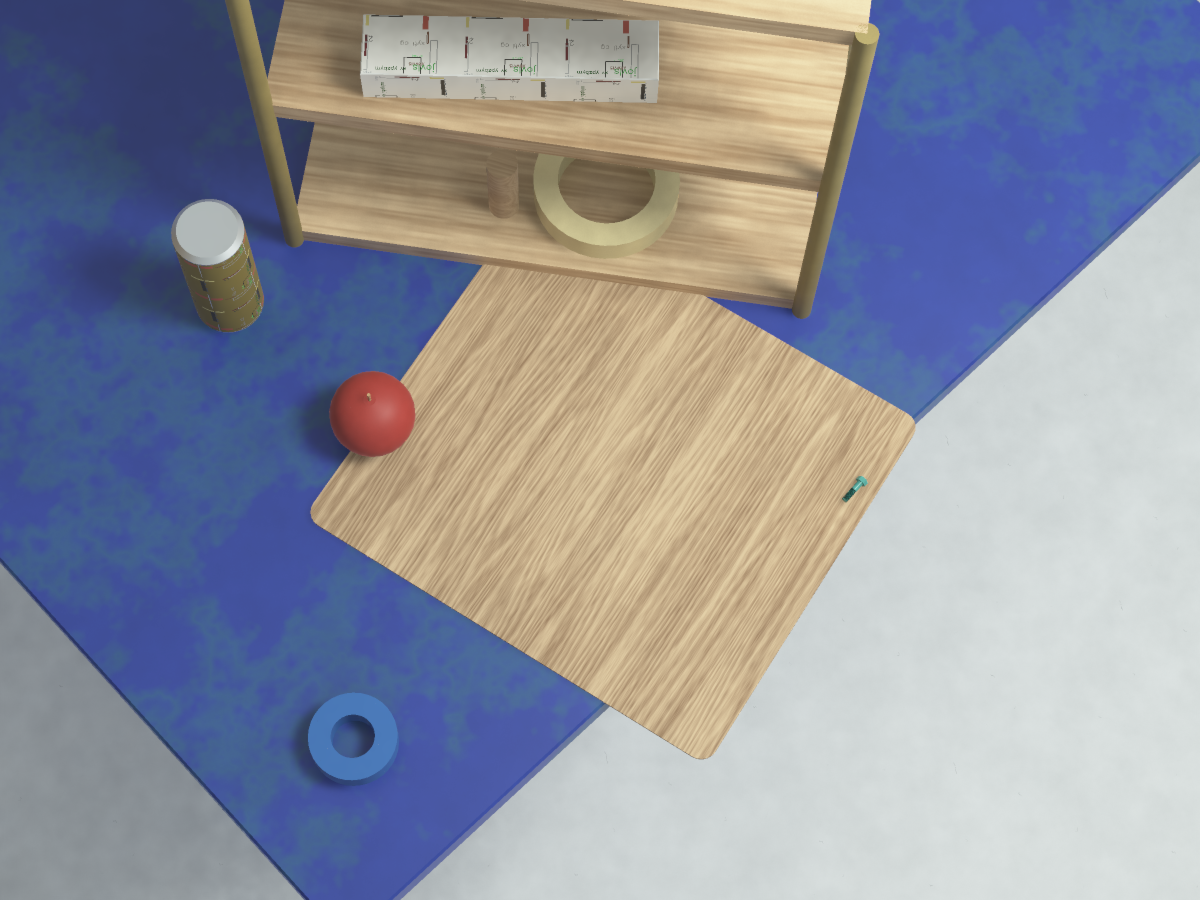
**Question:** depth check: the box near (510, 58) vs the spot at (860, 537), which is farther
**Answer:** spot at (860, 537)

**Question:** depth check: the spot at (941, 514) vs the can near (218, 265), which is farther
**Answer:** spot at (941, 514)

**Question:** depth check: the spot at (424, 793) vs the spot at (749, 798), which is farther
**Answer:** spot at (749, 798)

